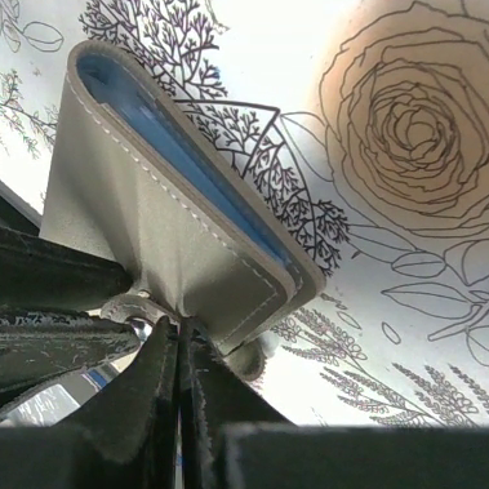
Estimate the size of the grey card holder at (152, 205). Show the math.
Actual size: about 7.0 cm
Edges: (59, 114), (256, 333)
Size in pixels = sqrt((256 - 59)^2 + (333 - 114)^2) = 295 px
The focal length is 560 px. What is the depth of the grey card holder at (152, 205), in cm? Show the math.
Depth = focal length * actual size / size in pixels = 560 * 7.0 / 295 = 13.3 cm
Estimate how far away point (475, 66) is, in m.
0.077
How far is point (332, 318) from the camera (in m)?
0.129
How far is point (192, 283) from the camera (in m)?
0.135
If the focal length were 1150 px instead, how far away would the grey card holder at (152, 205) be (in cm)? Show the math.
Depth = focal length * actual size / size in pixels = 1150 * 7.0 / 295 = 27.3 cm
